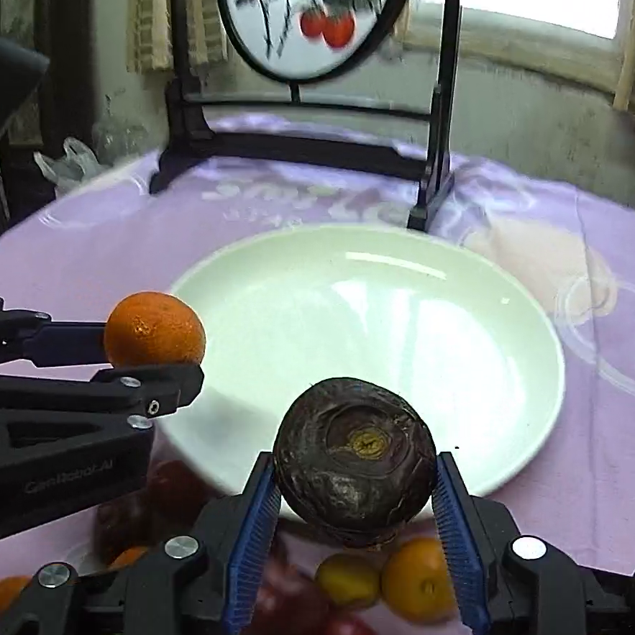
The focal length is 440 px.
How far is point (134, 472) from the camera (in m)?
0.098
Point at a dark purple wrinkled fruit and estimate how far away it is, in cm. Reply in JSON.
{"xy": [355, 459], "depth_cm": 10.9}
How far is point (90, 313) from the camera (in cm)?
31.6
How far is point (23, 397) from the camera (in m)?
0.090
